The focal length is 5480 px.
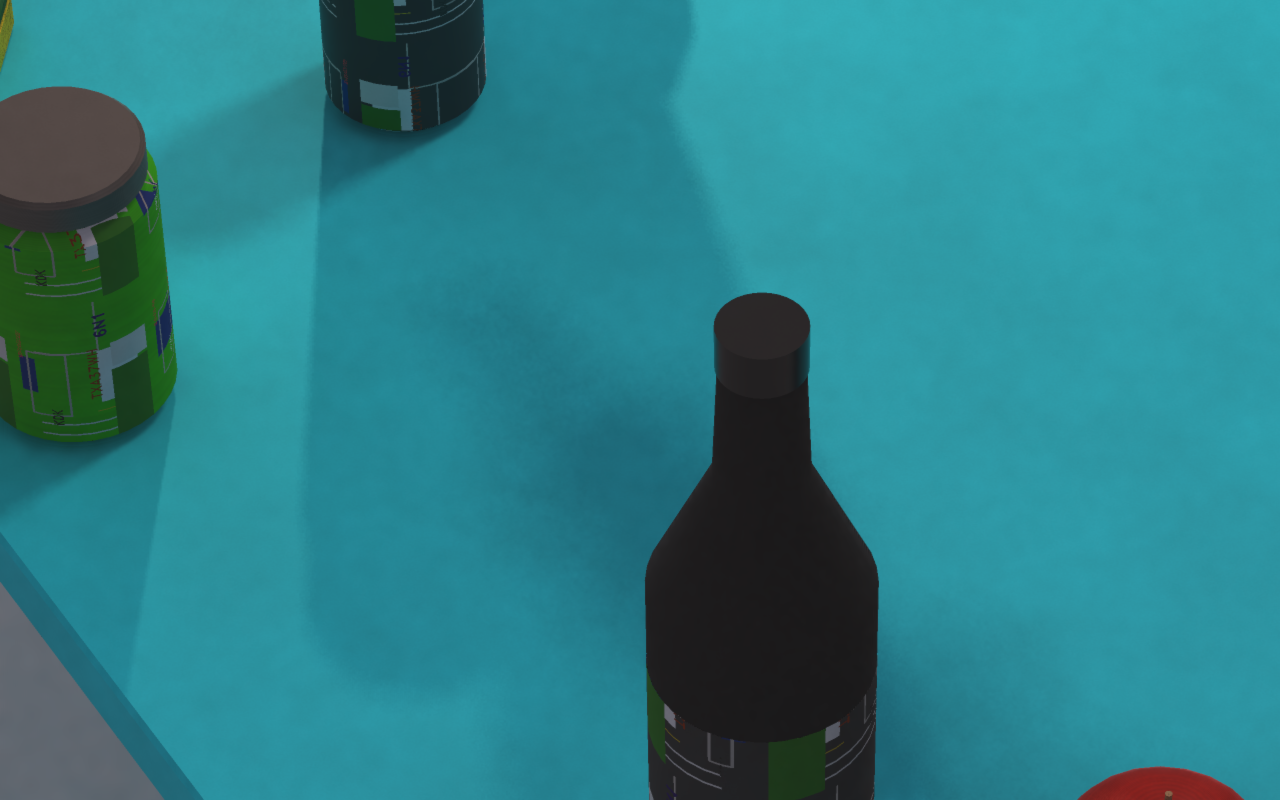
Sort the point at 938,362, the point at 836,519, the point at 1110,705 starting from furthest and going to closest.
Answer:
1. the point at 938,362
2. the point at 1110,705
3. the point at 836,519

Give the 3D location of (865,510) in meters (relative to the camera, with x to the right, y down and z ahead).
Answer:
(0.085, 0.042, 2.059)

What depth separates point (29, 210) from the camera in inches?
78.85

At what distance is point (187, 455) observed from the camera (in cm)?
208.5

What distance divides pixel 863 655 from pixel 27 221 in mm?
406

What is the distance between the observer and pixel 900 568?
2037 mm

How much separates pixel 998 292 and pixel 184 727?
0.379 m

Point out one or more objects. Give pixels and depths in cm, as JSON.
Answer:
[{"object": "bottle", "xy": [761, 595], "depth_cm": 174.1}]

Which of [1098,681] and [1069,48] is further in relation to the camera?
[1069,48]

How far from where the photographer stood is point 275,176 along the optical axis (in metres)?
2.196

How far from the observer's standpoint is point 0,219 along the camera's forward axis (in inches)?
79.22

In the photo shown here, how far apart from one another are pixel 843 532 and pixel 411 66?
487mm

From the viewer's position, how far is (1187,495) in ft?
6.764

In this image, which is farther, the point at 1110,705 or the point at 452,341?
the point at 452,341

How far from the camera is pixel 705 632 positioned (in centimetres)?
175.2

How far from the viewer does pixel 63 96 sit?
2.044m

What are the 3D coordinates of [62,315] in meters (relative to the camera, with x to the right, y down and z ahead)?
(-0.215, -0.031, 2.035)

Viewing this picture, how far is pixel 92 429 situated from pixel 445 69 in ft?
0.733
